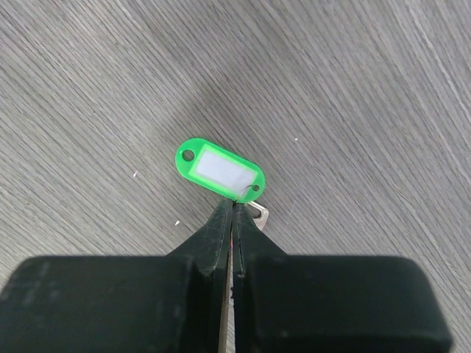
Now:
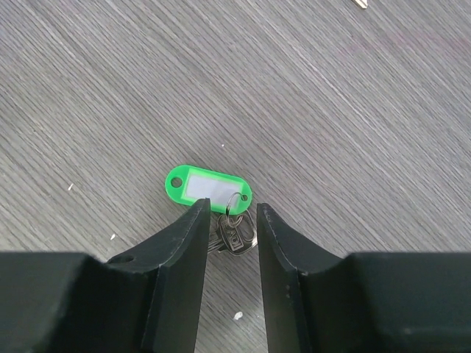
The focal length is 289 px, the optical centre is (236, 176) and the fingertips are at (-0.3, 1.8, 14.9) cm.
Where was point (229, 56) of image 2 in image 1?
[323, 21]
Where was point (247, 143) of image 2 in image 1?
[323, 137]
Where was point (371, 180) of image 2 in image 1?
[449, 187]
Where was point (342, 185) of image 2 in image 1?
[415, 190]
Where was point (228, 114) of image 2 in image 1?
[308, 102]
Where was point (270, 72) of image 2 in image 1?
[370, 48]
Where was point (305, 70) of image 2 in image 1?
[416, 46]
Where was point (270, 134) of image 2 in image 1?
[351, 129]
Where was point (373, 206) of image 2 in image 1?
[441, 212]
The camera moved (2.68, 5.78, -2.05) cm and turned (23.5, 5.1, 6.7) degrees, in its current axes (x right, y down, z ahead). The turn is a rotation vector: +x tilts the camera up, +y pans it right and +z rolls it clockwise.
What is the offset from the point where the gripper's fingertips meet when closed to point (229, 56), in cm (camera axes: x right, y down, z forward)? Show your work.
Match in image 1: (323, 21)
Lens distortion: small
Corrected for the turn = (323, 21) rotated by (-23.5, -5.1, -6.7) degrees = (277, 147)
Shift in y = 147 - 56 = 91 px
Pixels from centre = 147 - 176 = -29 px
Depth = (focal length * move down - pixels from centre * move ahead) / shift = (289 * 5.78 - (-29) * (-2.05)) / 91 = (1670.42 - 59.45) / 91 = 1610.97 / 91 = 17.7 cm
Right of the camera = (x - centre x) * depth / focal length = (229 - 236) * 17.7 / 289 = -0.4 cm
Down from the camera = (y - centre y) * depth / focal length = (56 - 176) * 17.7 / 289 = -7.3 cm
Offset = (right, down, depth) - fingertips = (-0.4, -7.3, 17.7) - (-0.3, 1.8, 14.9) = (-0.1, -9.1, 2.8) cm
Between the fingers? no
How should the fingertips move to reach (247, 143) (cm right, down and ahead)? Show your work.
Match in image 1: (323, 137)
Lens distortion: small
Corrected for the turn = (323, 137) rotated by (-23.5, -5.1, -6.7) degrees = (299, 249)
Shift in y = 249 - 143 = 106 px
Pixels from centre = 249 - 176 = 73 px
Depth = (focal length * move down - pixels from centre * move ahead) / shift = (289 * 5.78 - 73 * (-2.05)) / 106 = (1670.42 - (-149.65)) / 106 = 1820.07 / 106 = 17.2 cm
Right of the camera = (x - centre x) * depth / focal length = (247 - 236) * 17.2 / 289 = 0.7 cm
Down from the camera = (y - centre y) * depth / focal length = (143 - 176) * 17.2 / 289 = -2.0 cm
Offset = (right, down, depth) - fingertips = (0.7, -2.0, 17.2) - (-0.3, 1.8, 14.9) = (1.0, -3.8, 2.3) cm
Between the fingers? no
